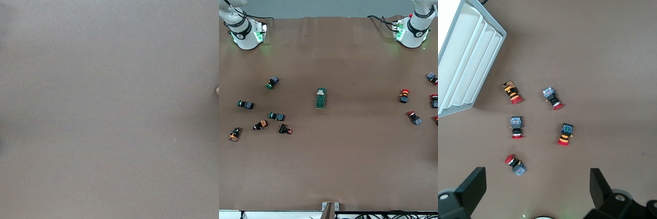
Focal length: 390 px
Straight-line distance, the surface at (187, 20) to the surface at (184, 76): 8.0 cm.
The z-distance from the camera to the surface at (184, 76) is 61.2 cm.
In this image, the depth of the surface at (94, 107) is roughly 59.9 cm.
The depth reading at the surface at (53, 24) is 55.7 cm.
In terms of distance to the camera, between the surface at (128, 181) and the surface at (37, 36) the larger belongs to the surface at (128, 181).
